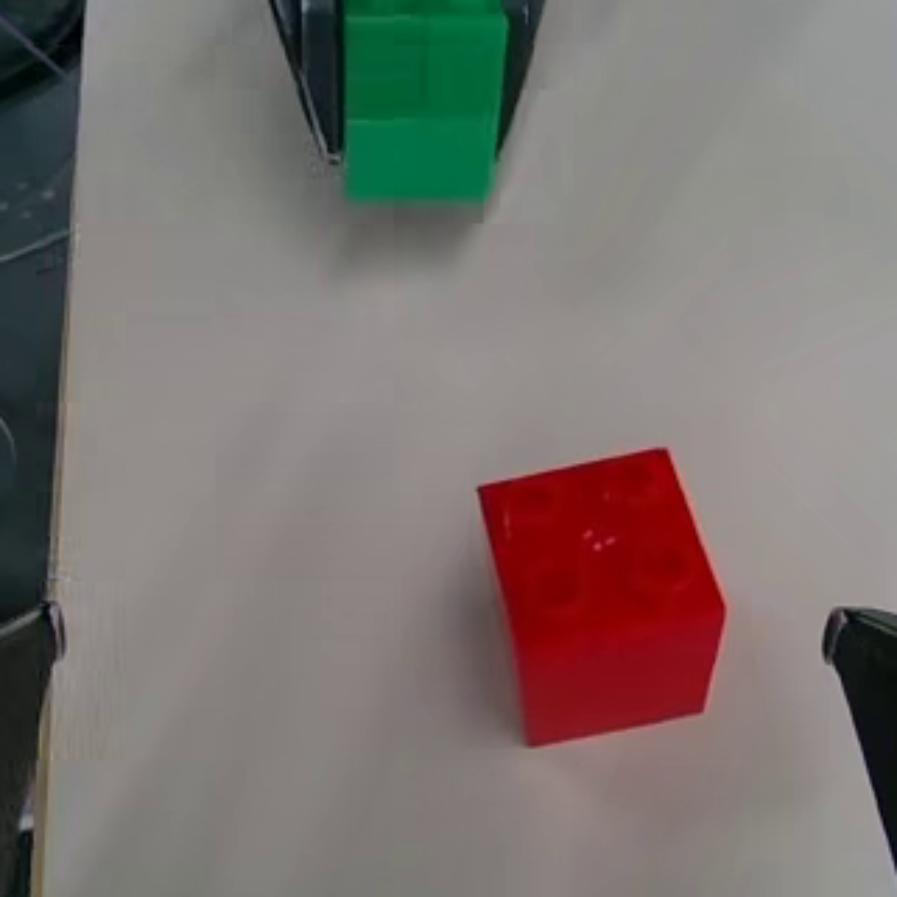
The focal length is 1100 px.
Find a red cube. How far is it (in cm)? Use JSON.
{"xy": [607, 585], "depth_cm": 15.6}
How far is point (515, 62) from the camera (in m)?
0.23
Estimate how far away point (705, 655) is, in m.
0.16
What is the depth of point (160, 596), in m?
0.21
